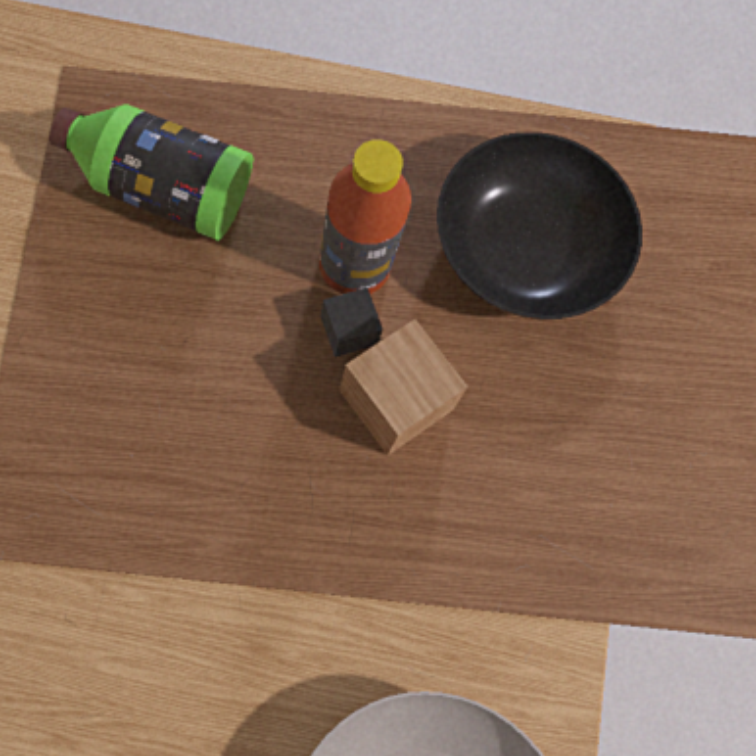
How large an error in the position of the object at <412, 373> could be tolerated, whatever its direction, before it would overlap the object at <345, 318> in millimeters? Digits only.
12

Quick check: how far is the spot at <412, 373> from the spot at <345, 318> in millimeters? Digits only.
68

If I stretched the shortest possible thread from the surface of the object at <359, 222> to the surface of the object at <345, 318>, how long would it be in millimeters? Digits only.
6

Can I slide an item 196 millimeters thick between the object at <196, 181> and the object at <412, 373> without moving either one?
No

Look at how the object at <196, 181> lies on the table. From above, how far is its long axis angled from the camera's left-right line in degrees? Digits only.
22

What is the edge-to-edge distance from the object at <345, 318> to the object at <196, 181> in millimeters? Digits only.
91

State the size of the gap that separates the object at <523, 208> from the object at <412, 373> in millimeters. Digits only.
51

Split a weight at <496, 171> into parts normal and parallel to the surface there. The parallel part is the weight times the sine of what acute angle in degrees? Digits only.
47

